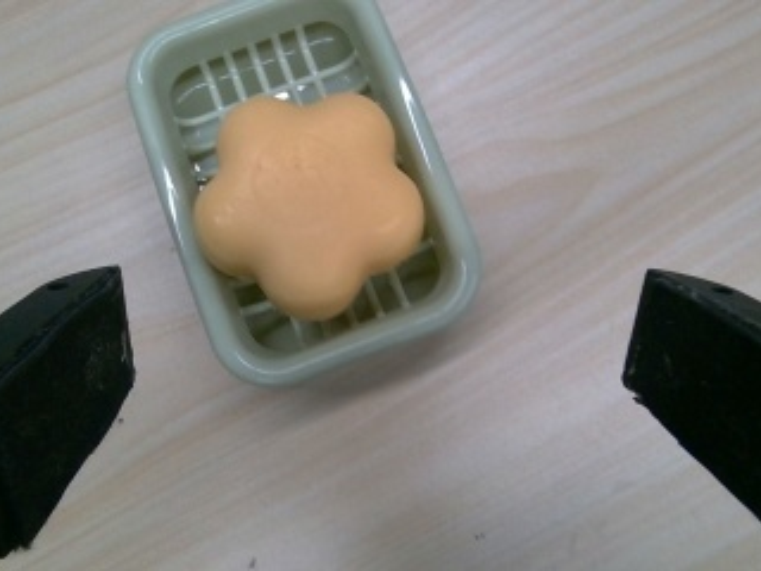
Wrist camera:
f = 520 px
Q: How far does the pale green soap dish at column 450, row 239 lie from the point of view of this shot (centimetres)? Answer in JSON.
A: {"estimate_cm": 15.5}
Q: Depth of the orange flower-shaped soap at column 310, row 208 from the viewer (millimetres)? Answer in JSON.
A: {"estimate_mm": 143}
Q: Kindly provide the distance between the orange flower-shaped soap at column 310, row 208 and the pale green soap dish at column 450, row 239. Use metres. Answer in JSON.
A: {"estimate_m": 0.044}
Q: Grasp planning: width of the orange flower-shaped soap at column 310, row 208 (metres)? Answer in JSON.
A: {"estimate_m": 0.064}
